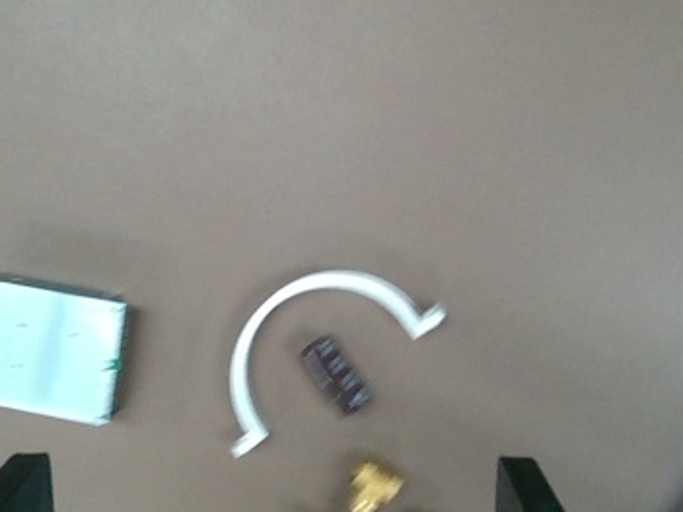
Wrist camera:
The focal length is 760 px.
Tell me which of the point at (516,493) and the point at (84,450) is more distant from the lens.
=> The point at (84,450).
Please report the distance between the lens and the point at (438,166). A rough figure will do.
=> 0.61 m.
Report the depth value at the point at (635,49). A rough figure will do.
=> 0.60 m.
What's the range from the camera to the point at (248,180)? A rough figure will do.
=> 0.62 m.
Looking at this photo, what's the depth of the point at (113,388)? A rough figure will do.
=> 0.61 m.
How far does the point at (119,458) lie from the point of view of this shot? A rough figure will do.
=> 0.64 m.
